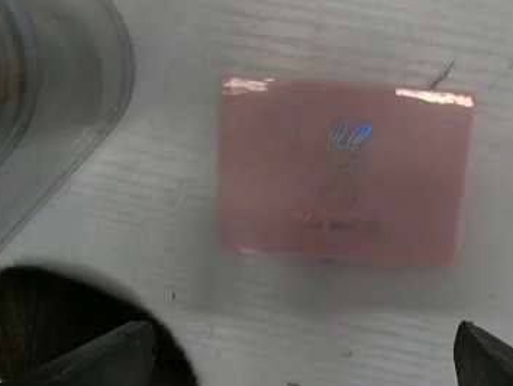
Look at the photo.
the pink square puff at [336, 169] along-axis offset from the gripper tips: 2.0 in
distance, fingertips to the black brush at [22, 317]: 4.0 in
the pink square puff at [336, 169] lateral displacement from the jaws: right by 0.4 in
